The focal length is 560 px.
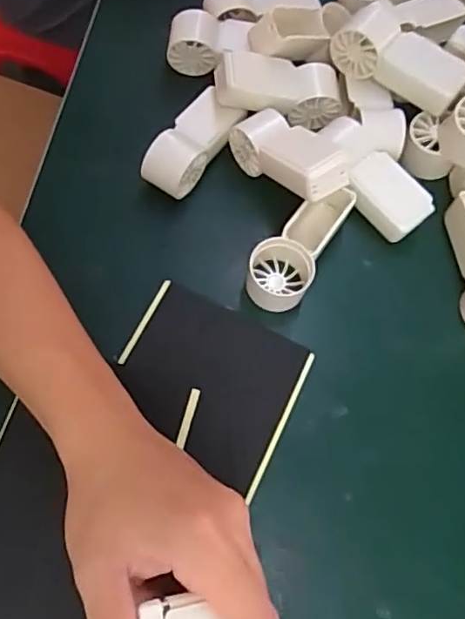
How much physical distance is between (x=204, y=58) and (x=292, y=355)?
0.234 metres

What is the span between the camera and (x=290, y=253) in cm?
38.2

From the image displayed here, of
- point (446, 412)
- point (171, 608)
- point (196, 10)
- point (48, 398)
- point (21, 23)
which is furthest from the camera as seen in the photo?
point (21, 23)

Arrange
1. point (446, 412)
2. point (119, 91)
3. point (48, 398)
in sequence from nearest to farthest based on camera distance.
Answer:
point (48, 398) < point (446, 412) < point (119, 91)

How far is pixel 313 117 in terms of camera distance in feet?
1.340

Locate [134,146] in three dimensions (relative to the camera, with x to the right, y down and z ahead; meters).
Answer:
(-0.074, -0.123, 0.405)

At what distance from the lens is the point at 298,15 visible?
389 millimetres

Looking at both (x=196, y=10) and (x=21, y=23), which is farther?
(x=21, y=23)

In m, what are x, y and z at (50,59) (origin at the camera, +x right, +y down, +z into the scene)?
(-0.271, -0.375, 0.782)

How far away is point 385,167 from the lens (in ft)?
1.271

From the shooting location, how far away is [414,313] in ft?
1.259

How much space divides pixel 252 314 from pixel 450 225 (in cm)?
15.2

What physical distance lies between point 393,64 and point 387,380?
21.6 centimetres

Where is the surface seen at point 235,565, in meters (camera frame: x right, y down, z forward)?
(0.000, 0.101, 0.237)

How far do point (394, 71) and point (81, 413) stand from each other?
31.3 centimetres

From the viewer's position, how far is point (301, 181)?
1.147 feet

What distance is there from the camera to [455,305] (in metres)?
0.389

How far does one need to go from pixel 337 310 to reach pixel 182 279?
104 mm

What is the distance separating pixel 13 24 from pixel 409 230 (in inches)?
24.37

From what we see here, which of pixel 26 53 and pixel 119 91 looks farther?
pixel 26 53

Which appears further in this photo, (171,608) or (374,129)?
(374,129)

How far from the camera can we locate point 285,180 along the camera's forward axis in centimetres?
36.6
